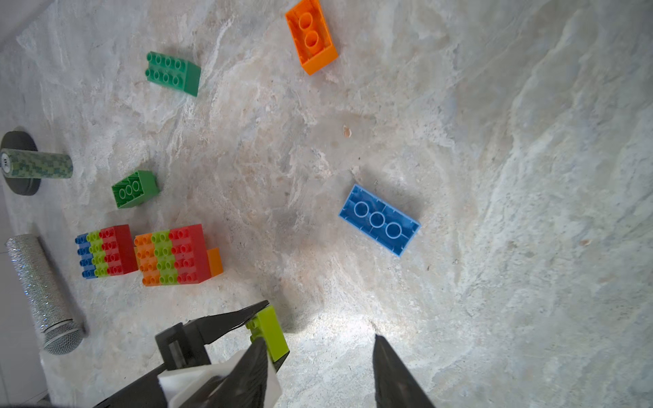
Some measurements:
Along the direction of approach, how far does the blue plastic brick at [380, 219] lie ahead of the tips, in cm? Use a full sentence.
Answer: The fingertips would draw level with the blue plastic brick at [380, 219] after a forward move of 12.0 cm.
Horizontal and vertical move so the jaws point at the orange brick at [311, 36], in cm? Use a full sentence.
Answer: To face the orange brick at [311, 36] head-on, the hand should translate 0.7 cm left and 13.2 cm up.
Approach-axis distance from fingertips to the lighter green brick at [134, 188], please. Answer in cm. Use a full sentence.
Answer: Along the gripper's pointing direction, the lighter green brick at [134, 188] lies ahead of the fingertips by 23.7 cm.
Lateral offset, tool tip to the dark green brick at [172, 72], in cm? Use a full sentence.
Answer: In the left-right direction, the dark green brick at [172, 72] is displaced from the claw by 17.8 cm left.
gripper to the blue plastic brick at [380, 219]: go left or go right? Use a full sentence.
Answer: The blue plastic brick at [380, 219] is positioned to the gripper's right.
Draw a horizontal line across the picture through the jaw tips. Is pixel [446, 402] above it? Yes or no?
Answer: No.
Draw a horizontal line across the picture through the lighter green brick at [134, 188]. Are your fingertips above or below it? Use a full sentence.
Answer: In the picture, the fingertips are below the lighter green brick at [134, 188].
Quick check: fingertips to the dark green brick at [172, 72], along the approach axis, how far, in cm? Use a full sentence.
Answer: Along the tool axis, the dark green brick at [172, 72] sits beyond the tool tip by 25.8 cm.
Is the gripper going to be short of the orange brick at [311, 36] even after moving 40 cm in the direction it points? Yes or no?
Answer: No.
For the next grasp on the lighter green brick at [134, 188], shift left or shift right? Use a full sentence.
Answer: The side of the gripper that the lighter green brick at [134, 188] is on is the left.
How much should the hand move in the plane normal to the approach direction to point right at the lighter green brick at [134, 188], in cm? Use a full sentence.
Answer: The in-plane displacement from the gripper axis to the lighter green brick at [134, 188] amounts to 25.7 cm left and 2.3 cm down.
